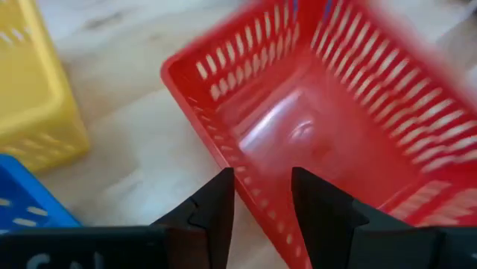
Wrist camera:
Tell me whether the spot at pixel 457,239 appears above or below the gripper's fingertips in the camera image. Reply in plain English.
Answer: In the camera image, the spot at pixel 457,239 is below the gripper's fingertips.
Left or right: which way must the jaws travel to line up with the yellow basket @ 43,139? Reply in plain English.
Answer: I'd say left.
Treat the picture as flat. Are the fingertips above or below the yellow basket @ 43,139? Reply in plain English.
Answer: The fingertips appear below the yellow basket @ 43,139 in the picture.
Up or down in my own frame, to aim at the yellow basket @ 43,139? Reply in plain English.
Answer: Needs to go up.
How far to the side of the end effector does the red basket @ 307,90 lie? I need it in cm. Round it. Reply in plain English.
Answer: 4cm right, roughly.
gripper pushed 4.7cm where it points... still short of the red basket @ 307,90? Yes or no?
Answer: Yes.
